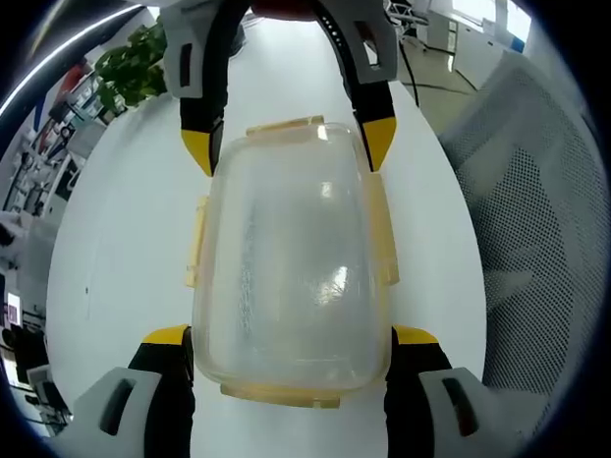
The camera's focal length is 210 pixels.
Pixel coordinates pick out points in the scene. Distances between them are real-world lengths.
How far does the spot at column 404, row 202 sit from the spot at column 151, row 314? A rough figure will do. 310 millimeters.
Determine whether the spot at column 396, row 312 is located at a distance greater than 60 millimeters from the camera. Yes.
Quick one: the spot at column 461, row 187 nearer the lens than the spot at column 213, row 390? No.
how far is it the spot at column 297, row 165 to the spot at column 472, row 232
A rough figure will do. 179 millimeters.
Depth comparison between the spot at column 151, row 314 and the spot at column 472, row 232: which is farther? The spot at column 151, row 314.
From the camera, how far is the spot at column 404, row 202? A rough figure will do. 181 millimeters.
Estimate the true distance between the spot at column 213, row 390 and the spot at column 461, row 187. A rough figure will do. 354 millimeters.
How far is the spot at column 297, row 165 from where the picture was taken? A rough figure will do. 166 millimeters.
